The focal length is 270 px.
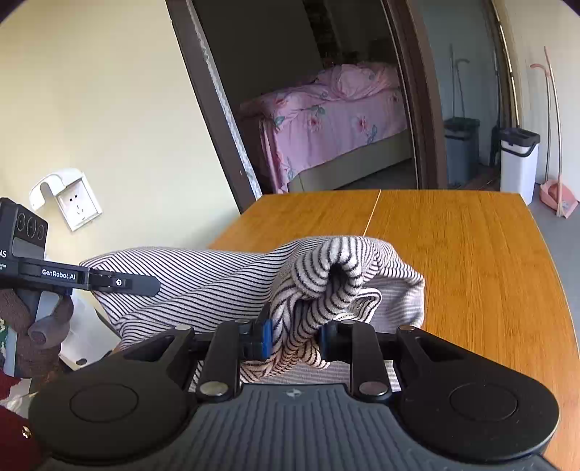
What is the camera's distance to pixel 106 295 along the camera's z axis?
0.158m

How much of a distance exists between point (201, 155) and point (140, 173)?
5.59 inches

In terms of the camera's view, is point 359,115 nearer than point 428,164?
No

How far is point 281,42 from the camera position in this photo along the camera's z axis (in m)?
2.516

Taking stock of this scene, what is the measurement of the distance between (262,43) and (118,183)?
2936mm

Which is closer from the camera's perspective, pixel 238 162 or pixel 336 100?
pixel 238 162

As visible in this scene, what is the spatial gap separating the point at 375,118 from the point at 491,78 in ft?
2.688

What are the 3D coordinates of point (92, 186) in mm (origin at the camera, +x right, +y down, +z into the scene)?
(-438, -131, 454)

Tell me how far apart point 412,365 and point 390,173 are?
53.61 inches

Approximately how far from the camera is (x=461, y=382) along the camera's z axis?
0.051m

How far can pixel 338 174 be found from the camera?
1410 mm

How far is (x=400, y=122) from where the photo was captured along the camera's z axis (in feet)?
5.026

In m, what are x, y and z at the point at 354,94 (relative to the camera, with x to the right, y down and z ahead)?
(0.329, -0.844, 1.293)

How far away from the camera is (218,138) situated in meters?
0.605

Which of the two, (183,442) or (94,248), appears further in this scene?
(94,248)

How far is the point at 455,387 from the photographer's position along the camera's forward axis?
5.0cm

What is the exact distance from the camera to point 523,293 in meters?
0.222

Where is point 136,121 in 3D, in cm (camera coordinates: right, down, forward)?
(-32.6, -25.8, 44.2)

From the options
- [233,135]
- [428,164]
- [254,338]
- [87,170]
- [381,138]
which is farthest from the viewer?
[381,138]

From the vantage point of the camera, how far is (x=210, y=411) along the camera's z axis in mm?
49

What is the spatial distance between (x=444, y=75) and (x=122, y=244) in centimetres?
175.7

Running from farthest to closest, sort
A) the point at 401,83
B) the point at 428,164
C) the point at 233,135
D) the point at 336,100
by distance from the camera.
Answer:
the point at 336,100, the point at 428,164, the point at 401,83, the point at 233,135

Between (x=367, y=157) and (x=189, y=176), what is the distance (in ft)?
3.863
